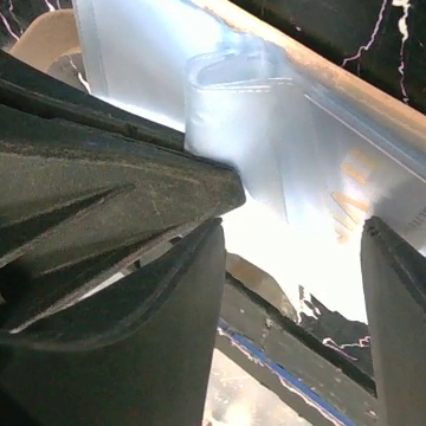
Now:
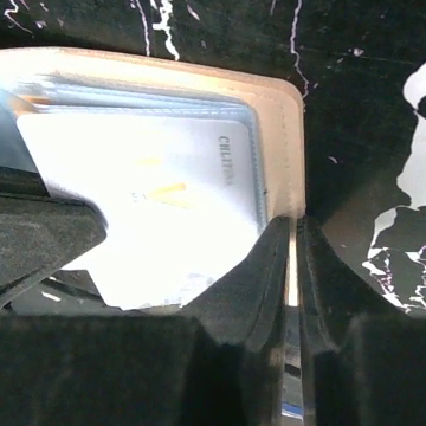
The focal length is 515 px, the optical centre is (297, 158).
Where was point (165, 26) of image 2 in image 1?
[405, 3]
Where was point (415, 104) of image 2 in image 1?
out of view
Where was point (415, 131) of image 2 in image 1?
out of view
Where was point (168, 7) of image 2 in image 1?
out of view
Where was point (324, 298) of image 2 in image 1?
on the gripper
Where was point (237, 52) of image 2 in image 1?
out of view
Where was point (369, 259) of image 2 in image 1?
out of view
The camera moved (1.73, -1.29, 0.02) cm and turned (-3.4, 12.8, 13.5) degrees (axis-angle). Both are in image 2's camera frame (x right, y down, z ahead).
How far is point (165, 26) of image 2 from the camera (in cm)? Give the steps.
In image 1: (405, 3)
Lens distortion: small
With the camera's turn undone = (405, 3) rotated by (3.4, -12.8, -13.5) degrees = (248, -36)
Shift in x = 248 - 165 = 83 px
Pixels from centre = 248 - 297 = -49 px
Depth = (focal length * move right - pixels from centre * move ahead) / shift = (515 * 1.73 - (-49) * 0.02) / 83 = (890.95 - (-0.98)) / 83 = 891.93 / 83 = 10.7 cm
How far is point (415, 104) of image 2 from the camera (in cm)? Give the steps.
In image 1: out of view, so can't triangulate
Depth by eye ≈ 10.2 cm
